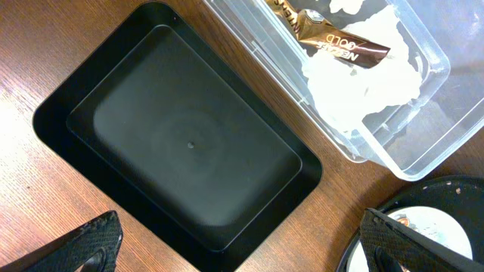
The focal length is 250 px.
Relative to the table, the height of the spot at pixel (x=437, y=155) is 4.0 inches.
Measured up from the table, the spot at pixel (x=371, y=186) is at 0.0 inches.
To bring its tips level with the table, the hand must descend 8.4 inches.
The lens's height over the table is 12.0 inches.
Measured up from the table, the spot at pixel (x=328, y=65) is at 0.8 inches.
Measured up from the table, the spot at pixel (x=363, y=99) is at 0.8 inches.
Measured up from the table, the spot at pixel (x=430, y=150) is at 3.7 inches.
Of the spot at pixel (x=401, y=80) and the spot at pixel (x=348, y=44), the spot at pixel (x=348, y=44) is higher.
